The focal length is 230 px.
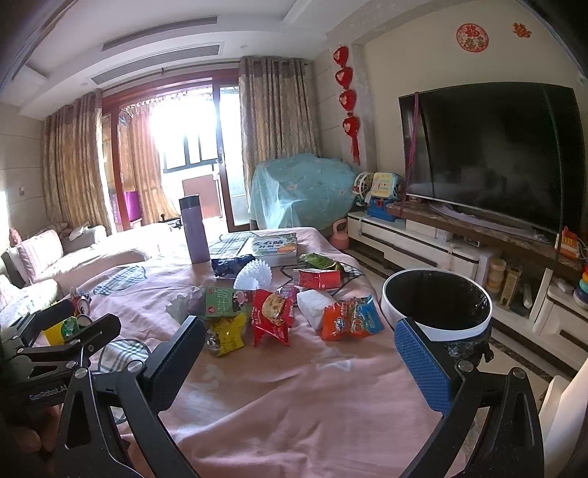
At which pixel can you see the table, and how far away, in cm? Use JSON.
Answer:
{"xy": [294, 405], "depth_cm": 20.5}

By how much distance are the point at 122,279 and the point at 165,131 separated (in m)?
3.665

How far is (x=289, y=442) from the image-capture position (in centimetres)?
16.2

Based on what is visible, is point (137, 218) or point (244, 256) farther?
point (137, 218)

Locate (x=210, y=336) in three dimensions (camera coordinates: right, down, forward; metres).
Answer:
(-0.126, 0.121, 0.291)

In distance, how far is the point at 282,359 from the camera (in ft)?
0.900

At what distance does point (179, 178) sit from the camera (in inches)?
135.04

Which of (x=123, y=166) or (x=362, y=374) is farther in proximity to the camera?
(x=123, y=166)

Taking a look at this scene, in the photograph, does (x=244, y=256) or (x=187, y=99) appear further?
(x=187, y=99)

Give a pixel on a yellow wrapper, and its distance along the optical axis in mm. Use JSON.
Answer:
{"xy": [226, 336], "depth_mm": 281}

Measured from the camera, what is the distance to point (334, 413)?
0.190m

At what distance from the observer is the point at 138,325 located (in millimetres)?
340

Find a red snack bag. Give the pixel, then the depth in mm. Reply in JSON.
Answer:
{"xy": [273, 318], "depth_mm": 310}

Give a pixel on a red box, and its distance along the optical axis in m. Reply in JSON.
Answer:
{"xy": [318, 278], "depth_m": 0.374}

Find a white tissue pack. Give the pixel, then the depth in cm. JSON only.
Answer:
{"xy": [314, 307], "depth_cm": 32.9}

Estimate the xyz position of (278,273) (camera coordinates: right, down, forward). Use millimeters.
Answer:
(-46, 48, 518)

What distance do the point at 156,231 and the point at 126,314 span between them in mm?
1708

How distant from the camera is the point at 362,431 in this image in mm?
163

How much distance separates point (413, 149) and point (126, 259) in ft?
6.638

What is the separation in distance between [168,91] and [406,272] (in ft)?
10.511

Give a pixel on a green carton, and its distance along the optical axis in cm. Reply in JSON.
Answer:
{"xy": [224, 302], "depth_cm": 32.3}

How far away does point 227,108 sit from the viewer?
223.8 cm

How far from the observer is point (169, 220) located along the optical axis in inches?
137.23
